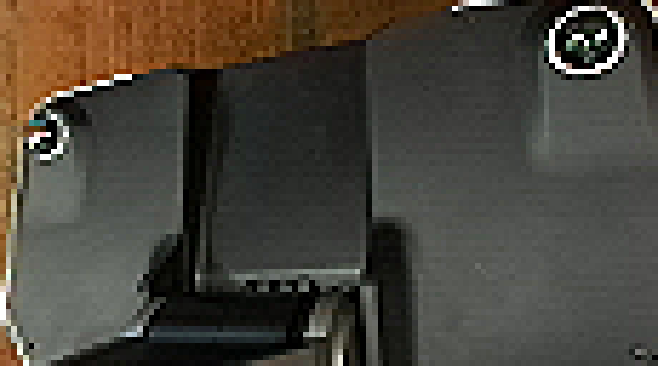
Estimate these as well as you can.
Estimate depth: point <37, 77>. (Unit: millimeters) 969 mm
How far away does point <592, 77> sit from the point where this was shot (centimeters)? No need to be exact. 40 cm
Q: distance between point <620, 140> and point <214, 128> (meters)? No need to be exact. 0.38 m
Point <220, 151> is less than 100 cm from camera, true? yep
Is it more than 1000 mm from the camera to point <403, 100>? nope
